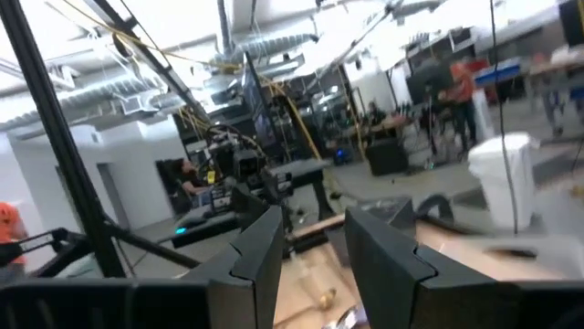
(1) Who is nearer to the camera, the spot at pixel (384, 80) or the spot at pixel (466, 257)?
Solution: It looks like the spot at pixel (466, 257) is nearer.
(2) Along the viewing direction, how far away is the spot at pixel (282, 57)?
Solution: It's roughly 5.28 m from the lens.
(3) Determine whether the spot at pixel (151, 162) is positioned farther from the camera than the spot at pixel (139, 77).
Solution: yes
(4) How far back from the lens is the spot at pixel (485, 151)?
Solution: The depth is 2.02 m.
